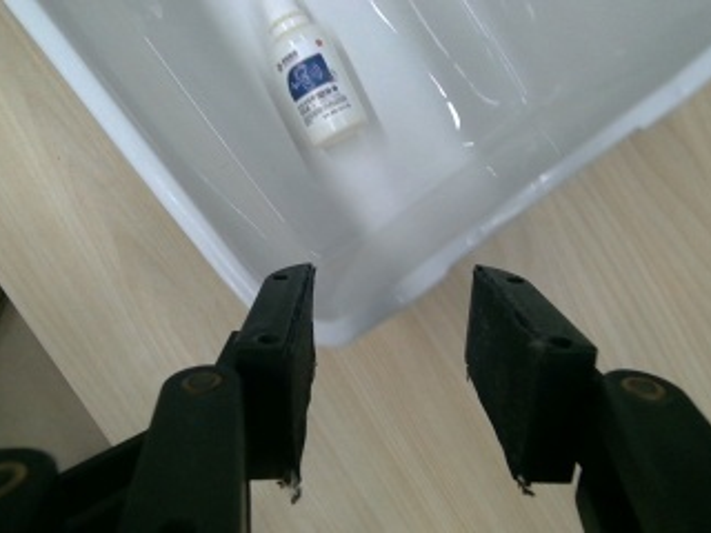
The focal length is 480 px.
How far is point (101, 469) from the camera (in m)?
0.062
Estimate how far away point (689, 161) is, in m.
0.282
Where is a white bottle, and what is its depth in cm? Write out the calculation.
Location: (316, 87)
Endpoints: (281, 81), (336, 53)
Apparent size = sqrt((336 - 281)^2 + (81 - 53)^2) = 62 px
Actual size: about 3.2 cm
Distance from the camera = focal length * actual size / apparent size = 480 * 3.2 / 62 = 24.8 cm
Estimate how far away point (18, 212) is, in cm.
25.5
